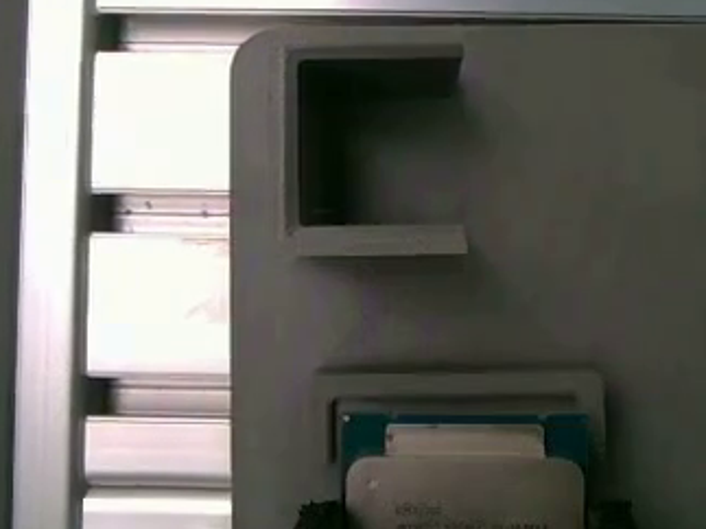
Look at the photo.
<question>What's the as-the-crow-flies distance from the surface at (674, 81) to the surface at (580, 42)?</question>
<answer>Estimated: 2.2 centimeters.</answer>
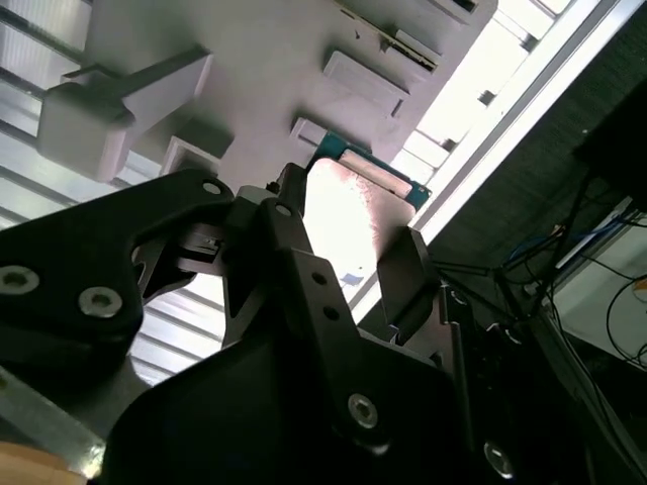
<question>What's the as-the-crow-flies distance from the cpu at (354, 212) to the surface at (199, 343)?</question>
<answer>Estimated: 31.6 centimeters.</answer>
